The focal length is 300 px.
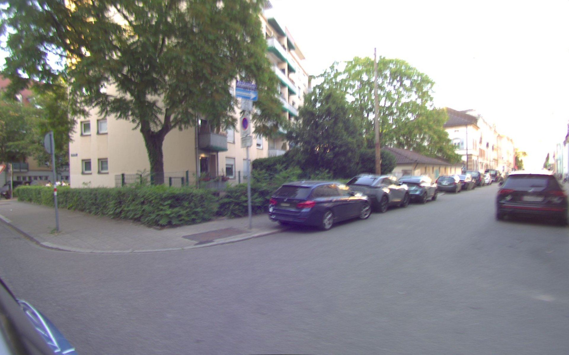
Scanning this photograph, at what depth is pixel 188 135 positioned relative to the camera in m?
18.8

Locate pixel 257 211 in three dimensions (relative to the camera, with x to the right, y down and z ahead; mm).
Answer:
(-916, 1359, 11865)

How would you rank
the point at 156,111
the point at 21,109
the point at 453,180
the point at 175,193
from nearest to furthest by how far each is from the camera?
the point at 175,193
the point at 156,111
the point at 453,180
the point at 21,109

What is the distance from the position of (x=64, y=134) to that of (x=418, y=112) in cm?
4214

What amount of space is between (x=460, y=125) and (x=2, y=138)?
223 feet

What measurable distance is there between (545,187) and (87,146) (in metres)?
25.5

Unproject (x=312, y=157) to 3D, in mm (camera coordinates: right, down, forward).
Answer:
(2167, -1242, 19688)

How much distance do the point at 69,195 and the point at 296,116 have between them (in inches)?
511

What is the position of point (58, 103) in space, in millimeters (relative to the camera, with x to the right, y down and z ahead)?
(-12075, -3850, 16125)

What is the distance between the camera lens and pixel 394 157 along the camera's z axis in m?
21.3

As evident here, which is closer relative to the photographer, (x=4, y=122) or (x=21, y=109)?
(x=21, y=109)

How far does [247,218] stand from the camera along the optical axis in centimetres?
1045

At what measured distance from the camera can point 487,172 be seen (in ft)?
127

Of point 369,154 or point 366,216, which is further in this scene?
point 369,154

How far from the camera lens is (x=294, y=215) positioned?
829 cm

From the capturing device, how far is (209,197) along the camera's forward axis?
456 inches

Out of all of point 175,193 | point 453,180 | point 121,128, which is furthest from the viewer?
point 453,180

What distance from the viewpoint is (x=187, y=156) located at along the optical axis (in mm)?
18791

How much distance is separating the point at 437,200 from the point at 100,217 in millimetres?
16290

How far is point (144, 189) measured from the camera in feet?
32.9

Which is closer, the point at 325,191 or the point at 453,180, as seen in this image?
the point at 325,191

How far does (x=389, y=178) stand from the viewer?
13.6 meters

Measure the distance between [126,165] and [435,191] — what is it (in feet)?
67.3
